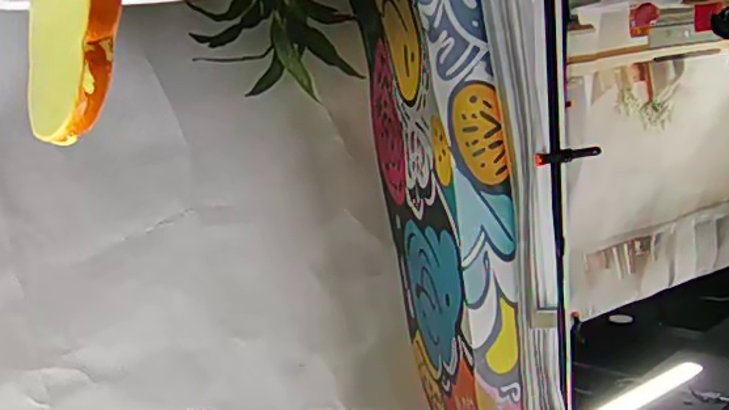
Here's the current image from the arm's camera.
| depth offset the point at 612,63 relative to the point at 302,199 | 1.84 m. |
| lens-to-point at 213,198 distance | 0.95 m. |
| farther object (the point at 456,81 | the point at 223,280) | The point at 456,81. |
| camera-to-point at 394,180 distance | 1.24 m. |
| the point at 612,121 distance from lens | 2.90 m. |
